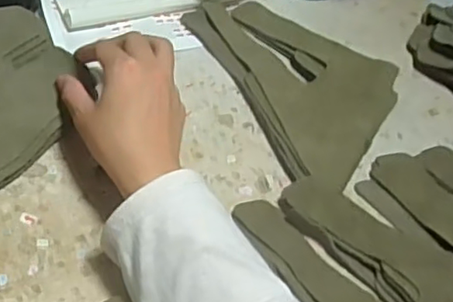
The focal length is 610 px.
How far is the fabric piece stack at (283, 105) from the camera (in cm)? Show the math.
Opposite edges: (181, 20), (388, 115)
Actual size ~ 19.9 cm
Size in the image = sqrt((388 - 181)**2 + (115 - 20)**2) = 228 px
Distance from the camera = focal length * actual size / size in the image = 610 * 19.9 / 228 = 53.2 cm
